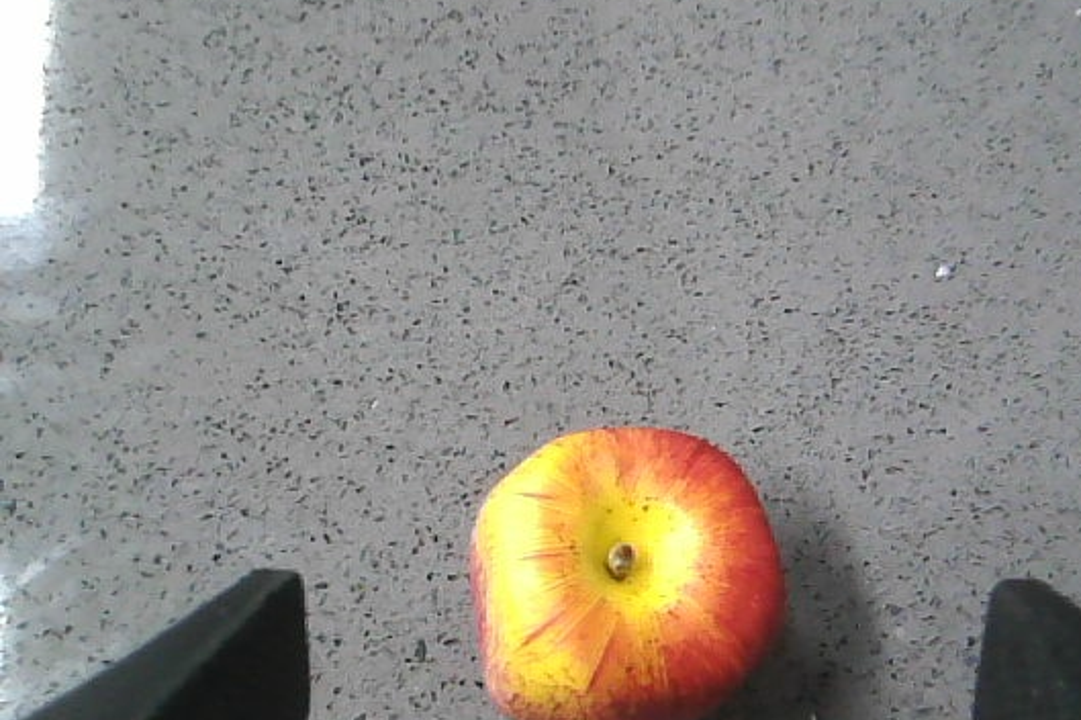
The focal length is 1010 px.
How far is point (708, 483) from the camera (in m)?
0.216
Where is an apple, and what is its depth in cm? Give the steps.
Position in the image: (628, 590)
Edges: (476, 605), (780, 564)
Size in the image = √((780 − 476)² + (605 − 564)²) = 307 px
Physical size ≈ 6.4 cm
Depth = focal length × physical size / size in the image = 1010 × 6.4 / 307 = 21.1 cm
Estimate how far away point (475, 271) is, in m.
0.309
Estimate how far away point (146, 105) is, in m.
0.327
